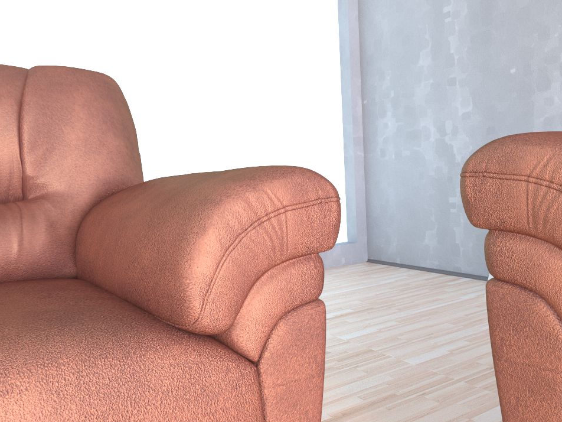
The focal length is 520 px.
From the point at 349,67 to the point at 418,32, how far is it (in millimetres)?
531

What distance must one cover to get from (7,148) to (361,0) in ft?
9.34

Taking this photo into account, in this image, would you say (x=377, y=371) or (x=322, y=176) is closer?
(x=322, y=176)

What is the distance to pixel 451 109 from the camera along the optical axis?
2.91 m

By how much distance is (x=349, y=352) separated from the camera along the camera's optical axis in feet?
5.85

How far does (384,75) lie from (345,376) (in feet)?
7.35

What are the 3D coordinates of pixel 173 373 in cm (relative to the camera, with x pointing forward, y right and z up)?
(65, -13, -20)

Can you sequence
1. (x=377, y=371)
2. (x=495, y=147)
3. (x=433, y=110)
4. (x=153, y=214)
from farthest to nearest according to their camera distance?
(x=433, y=110) > (x=377, y=371) > (x=153, y=214) > (x=495, y=147)

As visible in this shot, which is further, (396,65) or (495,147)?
(396,65)

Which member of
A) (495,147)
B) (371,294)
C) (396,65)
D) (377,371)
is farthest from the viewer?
(396,65)

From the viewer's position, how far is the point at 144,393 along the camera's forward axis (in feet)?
2.04

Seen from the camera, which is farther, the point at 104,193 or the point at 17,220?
the point at 104,193

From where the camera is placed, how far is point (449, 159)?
9.67 ft

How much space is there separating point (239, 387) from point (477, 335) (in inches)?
56.8

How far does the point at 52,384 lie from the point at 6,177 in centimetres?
70

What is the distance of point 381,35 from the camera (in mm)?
3304

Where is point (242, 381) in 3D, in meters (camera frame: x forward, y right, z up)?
(0.70, -0.05, -0.23)

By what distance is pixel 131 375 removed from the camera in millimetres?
622

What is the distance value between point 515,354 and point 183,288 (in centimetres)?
49

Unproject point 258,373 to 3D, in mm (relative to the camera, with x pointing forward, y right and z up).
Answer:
(742, -31, -230)

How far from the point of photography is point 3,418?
0.54 meters

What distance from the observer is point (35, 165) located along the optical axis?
1.14m

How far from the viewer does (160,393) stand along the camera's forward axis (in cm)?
63
